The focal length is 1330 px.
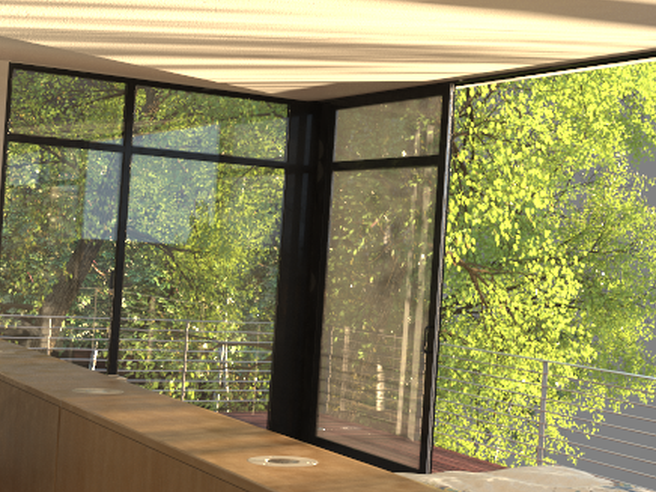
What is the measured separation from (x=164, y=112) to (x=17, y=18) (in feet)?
18.4

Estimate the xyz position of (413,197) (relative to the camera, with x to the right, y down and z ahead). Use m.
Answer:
(0.54, -0.31, 8.45)

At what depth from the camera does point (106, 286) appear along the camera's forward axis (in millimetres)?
9188

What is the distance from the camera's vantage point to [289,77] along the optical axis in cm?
689

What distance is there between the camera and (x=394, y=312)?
8565mm

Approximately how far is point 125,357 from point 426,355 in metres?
2.22

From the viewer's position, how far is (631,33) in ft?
17.2

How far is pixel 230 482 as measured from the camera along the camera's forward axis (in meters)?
2.57

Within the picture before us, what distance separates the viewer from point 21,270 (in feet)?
29.4

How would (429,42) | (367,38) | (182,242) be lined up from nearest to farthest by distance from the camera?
1. (367,38)
2. (429,42)
3. (182,242)

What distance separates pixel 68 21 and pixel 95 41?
608 millimetres

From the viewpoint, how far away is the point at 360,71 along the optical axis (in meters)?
6.71

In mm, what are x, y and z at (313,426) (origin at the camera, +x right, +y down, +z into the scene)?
(-92, 1273, 9532)

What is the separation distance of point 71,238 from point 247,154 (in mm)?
1345

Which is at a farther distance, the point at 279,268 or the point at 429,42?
the point at 279,268

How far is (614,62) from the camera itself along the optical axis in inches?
265

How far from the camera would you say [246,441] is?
3001 millimetres

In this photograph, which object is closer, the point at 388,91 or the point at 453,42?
the point at 453,42

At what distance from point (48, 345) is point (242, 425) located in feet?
19.6

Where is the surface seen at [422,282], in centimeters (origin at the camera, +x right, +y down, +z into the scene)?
(58, 22, 827)

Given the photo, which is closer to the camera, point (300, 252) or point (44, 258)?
point (44, 258)

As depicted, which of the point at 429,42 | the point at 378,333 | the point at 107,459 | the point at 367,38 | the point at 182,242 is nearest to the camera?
the point at 107,459

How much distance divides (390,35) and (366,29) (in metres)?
0.29
